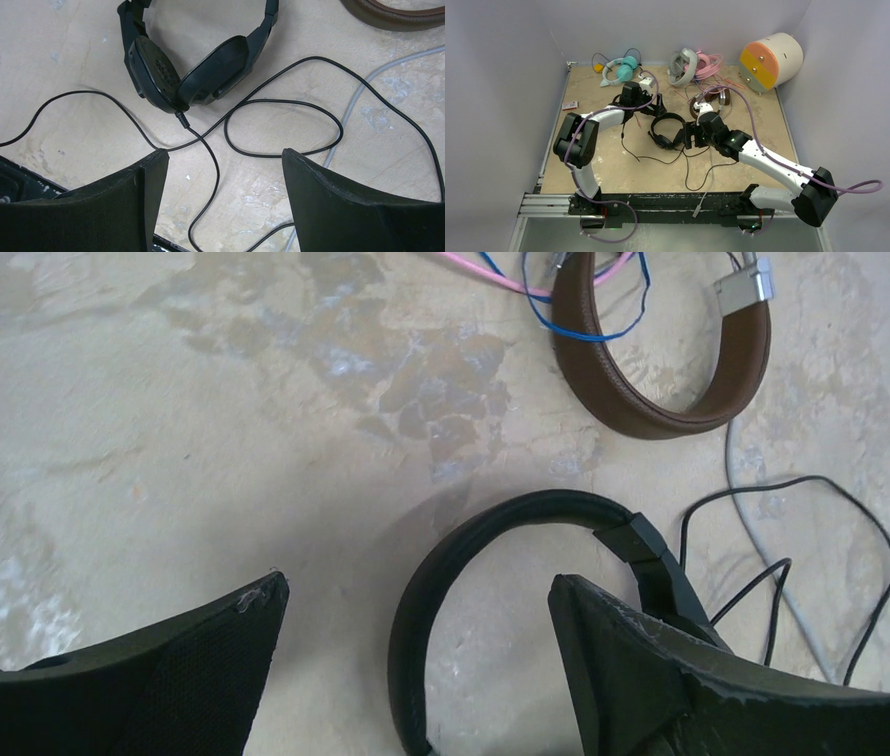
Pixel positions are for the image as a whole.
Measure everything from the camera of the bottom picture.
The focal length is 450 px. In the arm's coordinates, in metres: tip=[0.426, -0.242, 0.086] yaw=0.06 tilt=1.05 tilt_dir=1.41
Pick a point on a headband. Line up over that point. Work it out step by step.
Headband: pixel (462, 546)
Spot straight below the gripper: (382, 585)
Offset right in the image ~ 0.027 m
Offset up in the image ~ 0.016 m
Image right, in the arm's axes = (cos(yaw), sin(yaw)) = (cos(0.06), sin(0.06)) = (0.998, 0.060)
Image up, in the arm's axes = (-sin(yaw), cos(yaw)) = (-0.060, 0.998)
Move = offset right * image right + offset up * image up = 0.027 * (0.998, 0.060) + 0.016 * (-0.060, 0.998) = (0.026, 0.018) m
Goal = tip + move = (0.426, -0.242) + (0.026, 0.018) = (0.452, -0.224) m
Length of the move = sqrt(0.026**2 + 0.018**2) = 0.032 m
Lined up before the move (within 0.02 m)? 0.032 >= 0.02, so no
